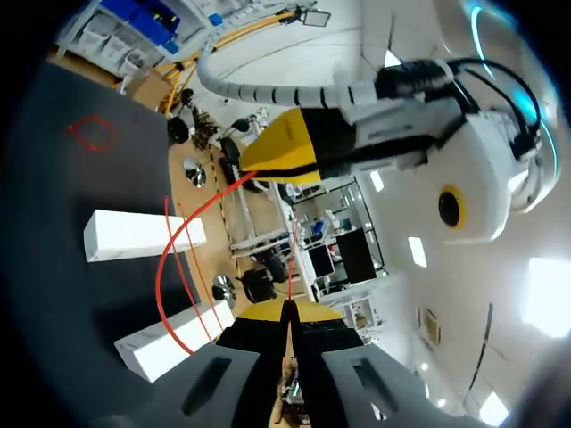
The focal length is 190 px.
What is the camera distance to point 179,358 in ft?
0.70

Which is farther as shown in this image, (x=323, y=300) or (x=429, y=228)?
(x=323, y=300)

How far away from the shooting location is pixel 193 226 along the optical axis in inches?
15.61

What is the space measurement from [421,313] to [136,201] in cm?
490.5

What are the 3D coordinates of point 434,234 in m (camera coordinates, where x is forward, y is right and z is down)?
(2.250, 2.212, 0.244)

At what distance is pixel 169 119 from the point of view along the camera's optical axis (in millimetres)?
1225

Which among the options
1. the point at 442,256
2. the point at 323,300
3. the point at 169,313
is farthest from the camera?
the point at 323,300

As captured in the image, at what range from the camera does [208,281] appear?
1.52m

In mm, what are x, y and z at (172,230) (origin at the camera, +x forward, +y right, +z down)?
(329, -239, 25)

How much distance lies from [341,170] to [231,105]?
119.94 inches

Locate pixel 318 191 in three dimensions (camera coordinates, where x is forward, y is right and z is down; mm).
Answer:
(5778, 863, -834)

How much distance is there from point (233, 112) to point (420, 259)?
4317 millimetres

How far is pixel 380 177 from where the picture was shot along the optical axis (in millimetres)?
4068

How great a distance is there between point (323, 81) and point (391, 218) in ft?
11.42

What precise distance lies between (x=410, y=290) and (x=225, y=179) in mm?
4728

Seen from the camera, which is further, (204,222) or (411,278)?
(411,278)

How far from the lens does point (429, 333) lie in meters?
2.66

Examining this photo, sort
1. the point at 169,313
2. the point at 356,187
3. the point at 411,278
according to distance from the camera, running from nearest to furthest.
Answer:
the point at 169,313 → the point at 411,278 → the point at 356,187

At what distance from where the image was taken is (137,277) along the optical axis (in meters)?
0.29

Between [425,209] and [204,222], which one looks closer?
[204,222]

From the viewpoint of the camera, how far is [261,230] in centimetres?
327.4

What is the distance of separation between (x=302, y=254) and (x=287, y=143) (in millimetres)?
1911

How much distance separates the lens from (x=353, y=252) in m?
2.09
